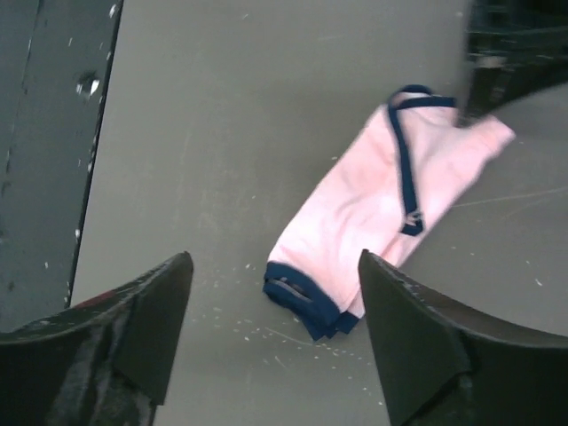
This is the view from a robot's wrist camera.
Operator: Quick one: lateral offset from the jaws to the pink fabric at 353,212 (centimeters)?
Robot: 5.8 cm to the right, more or less.
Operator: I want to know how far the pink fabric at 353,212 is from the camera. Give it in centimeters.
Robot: Somewhere near 26.9 cm.
